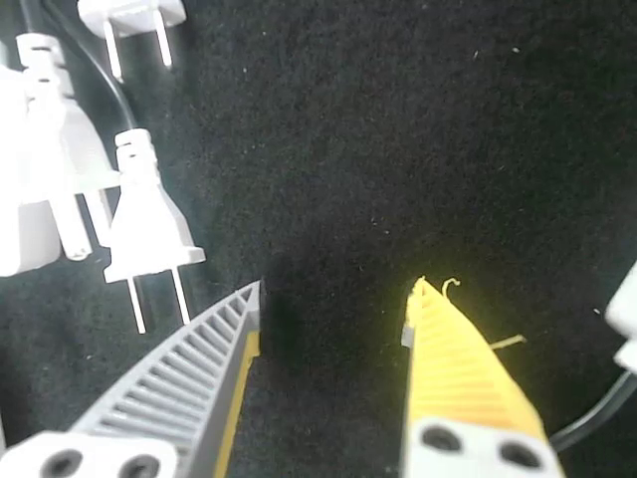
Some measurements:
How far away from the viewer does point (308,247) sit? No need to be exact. approximately 128 millimeters
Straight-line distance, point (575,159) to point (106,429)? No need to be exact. approximately 130 millimeters
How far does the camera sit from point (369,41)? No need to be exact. approximately 125 millimeters
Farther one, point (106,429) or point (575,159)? point (575,159)
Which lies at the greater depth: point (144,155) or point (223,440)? point (144,155)
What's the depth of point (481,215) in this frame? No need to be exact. approximately 126 millimeters
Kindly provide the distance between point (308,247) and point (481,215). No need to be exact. approximately 49 millimeters
